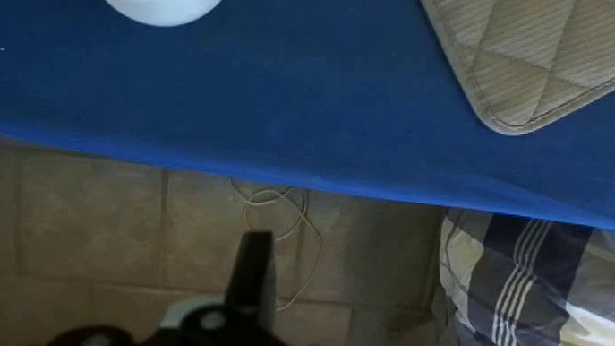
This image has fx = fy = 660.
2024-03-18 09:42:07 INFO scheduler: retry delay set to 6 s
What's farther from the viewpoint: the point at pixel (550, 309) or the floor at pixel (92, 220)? the floor
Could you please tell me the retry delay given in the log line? 6 s
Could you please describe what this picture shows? It is a view from above of a surface covered in blue cloth with a white object and a quilted beige pad on it, beside a tiled floor with a thin, light-coloured cord, some plaid fabric and blurry dark gripper parts at the bottom.
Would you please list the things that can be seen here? A blue cloth, a quilted beige pad, part of a white object, a tiled floor, a light-coloured cord, plaid fabric and dark gripper parts.
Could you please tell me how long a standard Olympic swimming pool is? 50 metres
